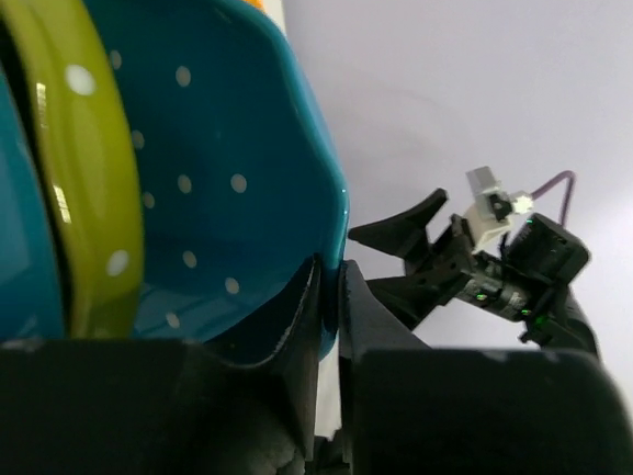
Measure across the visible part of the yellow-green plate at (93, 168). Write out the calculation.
True span ~ 2.1 cm
Edges: (36, 148), (128, 128)
Span in pixels = sqrt((128 - 36)**2 + (148 - 128)**2) = 94 px
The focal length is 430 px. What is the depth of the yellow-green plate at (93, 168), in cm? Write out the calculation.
Distance = focal length * true span / span in pixels = 430 * 2.1 / 94 = 9.6 cm
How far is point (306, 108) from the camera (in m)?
0.141
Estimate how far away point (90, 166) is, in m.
0.095
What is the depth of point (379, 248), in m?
0.515
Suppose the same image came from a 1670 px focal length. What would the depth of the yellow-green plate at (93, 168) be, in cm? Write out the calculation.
Distance = focal length * true span / span in pixels = 1670 * 2.1 / 94 = 37.3 cm
